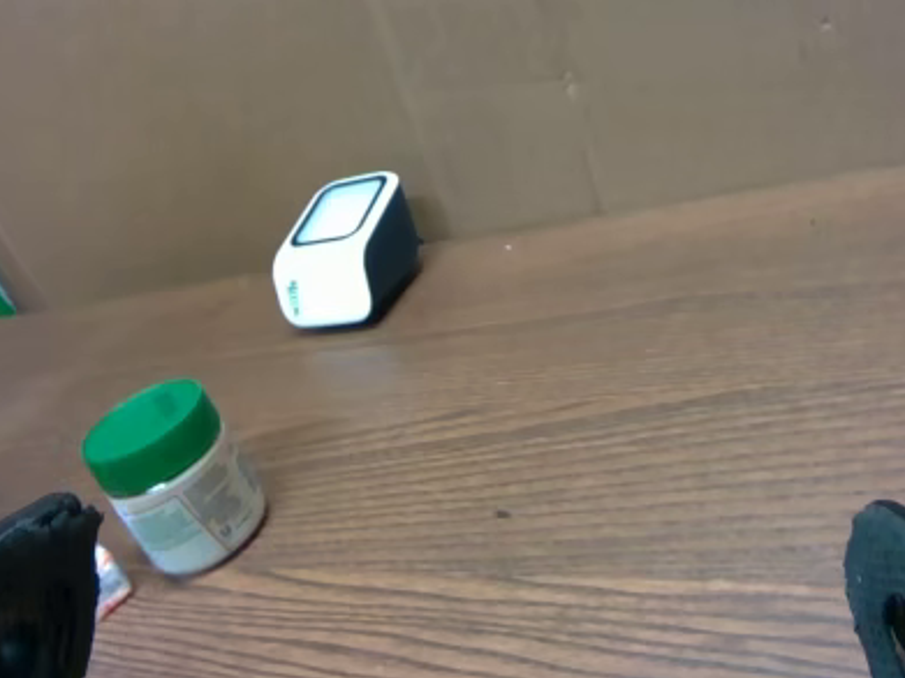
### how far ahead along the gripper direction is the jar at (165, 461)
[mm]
220

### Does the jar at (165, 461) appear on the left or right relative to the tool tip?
left

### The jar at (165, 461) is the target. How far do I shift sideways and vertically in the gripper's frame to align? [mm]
left by 161 and down by 171

